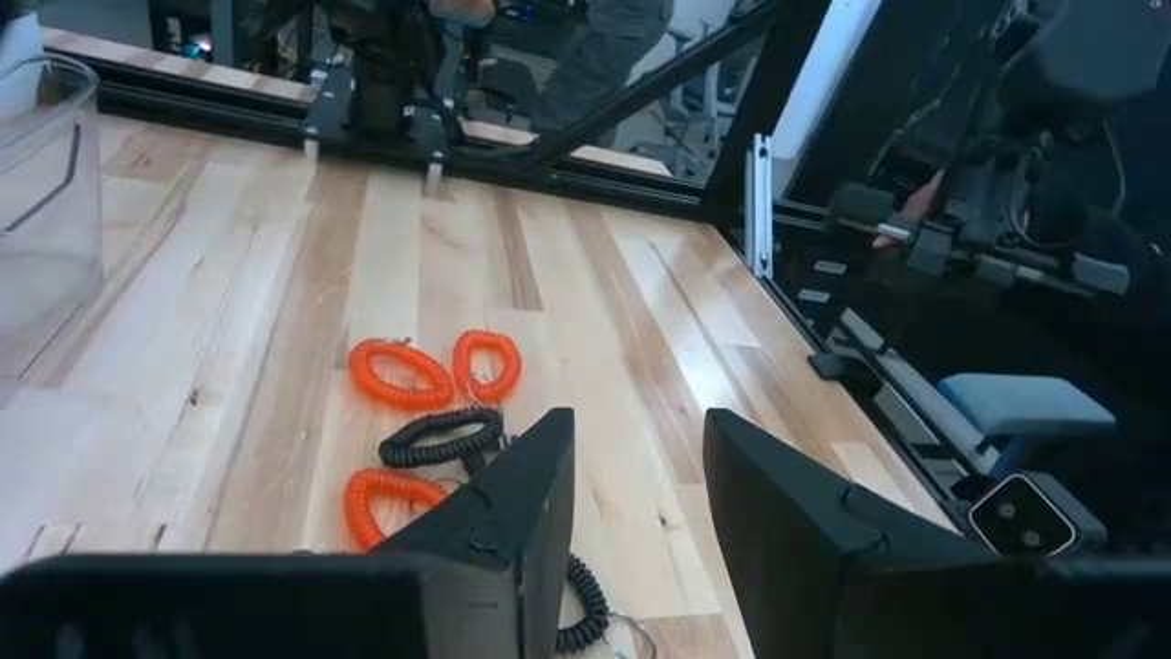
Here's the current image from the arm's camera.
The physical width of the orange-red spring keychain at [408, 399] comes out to 5.4 centimeters.
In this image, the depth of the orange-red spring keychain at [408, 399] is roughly 31.8 centimeters.
